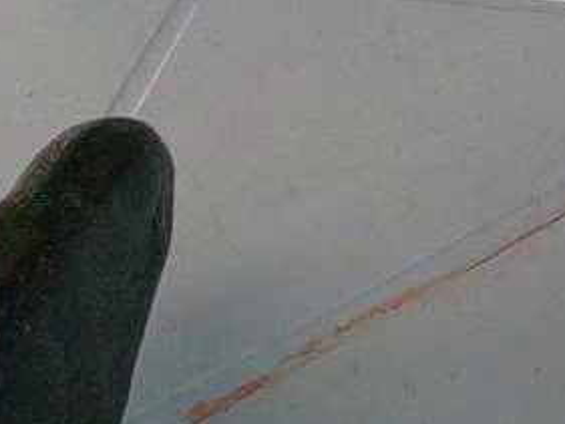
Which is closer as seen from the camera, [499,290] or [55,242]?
[55,242]

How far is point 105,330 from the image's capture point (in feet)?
0.28

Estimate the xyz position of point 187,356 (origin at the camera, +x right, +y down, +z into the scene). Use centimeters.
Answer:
(-1.2, 1.8, 11.1)

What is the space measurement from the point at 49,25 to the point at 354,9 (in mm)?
64

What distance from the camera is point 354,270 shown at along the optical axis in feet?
0.38

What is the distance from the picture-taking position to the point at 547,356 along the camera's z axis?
0.10m

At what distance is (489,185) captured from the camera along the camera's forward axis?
11.9 centimetres

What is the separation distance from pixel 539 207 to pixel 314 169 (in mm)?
35

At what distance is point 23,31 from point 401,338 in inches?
4.29

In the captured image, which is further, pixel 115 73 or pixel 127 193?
pixel 115 73

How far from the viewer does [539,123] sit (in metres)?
0.12

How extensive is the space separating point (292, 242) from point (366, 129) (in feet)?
0.08

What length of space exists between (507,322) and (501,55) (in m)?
0.05

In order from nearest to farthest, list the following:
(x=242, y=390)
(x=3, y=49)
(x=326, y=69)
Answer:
(x=242, y=390) < (x=326, y=69) < (x=3, y=49)

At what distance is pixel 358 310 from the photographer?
0.362 ft

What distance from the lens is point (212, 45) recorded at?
0.511 ft

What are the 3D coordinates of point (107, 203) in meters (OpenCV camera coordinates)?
(-0.017, -0.001, 0.085)

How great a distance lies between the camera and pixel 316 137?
0.436 ft

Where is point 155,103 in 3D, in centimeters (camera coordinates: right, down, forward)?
(-2.2, -1.9, 14.7)

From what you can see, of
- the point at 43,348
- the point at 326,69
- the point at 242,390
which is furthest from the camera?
the point at 326,69

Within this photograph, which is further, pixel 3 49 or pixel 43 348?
pixel 3 49

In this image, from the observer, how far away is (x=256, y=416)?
103 mm

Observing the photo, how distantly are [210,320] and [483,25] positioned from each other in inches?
2.88
